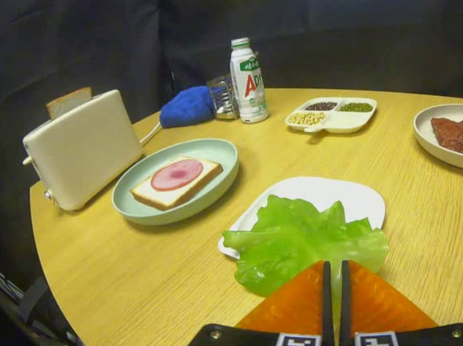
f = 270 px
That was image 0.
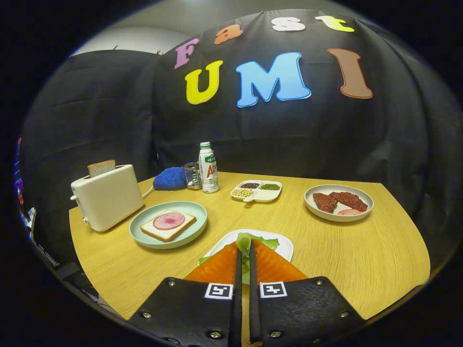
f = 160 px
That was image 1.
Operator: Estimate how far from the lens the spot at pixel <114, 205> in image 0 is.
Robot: Approx. 34.0 cm
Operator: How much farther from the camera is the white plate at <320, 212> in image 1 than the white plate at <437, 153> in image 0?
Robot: 6.1 cm
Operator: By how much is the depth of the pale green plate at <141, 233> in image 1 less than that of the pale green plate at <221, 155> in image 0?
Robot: 11.8 cm
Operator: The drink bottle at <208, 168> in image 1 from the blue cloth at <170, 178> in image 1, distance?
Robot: Approx. 19.6 cm
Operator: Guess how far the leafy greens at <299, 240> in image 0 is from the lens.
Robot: Approx. 16.4 cm
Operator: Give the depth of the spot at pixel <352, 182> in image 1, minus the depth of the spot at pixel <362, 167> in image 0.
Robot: 20.5 cm
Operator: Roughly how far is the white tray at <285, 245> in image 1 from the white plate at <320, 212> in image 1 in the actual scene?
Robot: Approx. 13.9 cm
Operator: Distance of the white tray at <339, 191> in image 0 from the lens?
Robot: Approx. 28.3 cm
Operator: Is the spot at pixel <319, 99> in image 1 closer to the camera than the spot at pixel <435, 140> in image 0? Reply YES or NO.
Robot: NO
